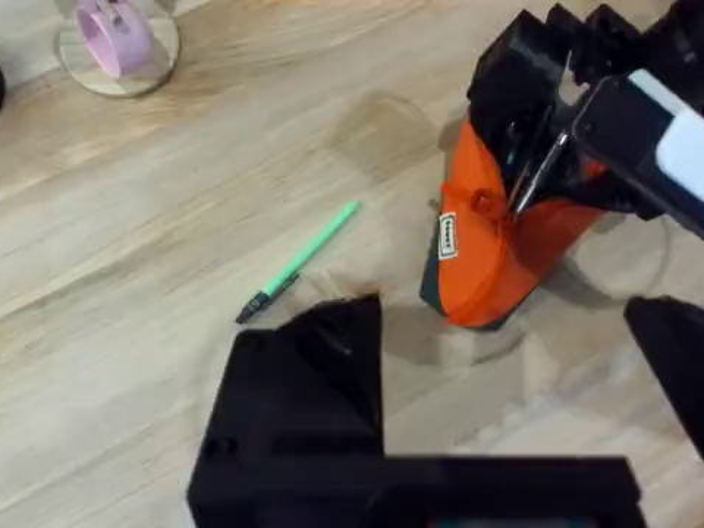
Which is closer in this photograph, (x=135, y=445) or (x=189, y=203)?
(x=135, y=445)

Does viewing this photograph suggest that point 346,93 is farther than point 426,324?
Yes

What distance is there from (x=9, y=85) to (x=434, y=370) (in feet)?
1.471

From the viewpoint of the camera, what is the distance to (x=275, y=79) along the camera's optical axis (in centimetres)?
49.8

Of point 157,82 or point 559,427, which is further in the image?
point 157,82

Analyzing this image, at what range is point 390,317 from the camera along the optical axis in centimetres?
46.3

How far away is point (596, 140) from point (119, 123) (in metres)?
0.418

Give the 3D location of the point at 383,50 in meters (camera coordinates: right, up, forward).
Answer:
(0.030, 0.202, 0.506)

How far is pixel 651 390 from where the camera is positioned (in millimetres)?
459

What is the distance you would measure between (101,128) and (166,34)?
10.2cm

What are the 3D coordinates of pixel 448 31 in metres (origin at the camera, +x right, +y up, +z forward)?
(0.093, 0.223, 0.511)

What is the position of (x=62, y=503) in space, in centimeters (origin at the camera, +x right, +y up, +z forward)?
(-22.7, -18.9, 43.2)

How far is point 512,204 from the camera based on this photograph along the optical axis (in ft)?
1.324

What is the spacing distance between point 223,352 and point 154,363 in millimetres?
56

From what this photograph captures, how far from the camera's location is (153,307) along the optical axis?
0.460 m

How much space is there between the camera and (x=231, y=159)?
48.4 cm

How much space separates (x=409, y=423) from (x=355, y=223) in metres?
0.179

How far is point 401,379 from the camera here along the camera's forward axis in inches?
17.88

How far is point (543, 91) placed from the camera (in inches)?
13.10

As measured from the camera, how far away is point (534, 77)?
12.90 inches

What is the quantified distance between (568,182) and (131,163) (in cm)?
36.6
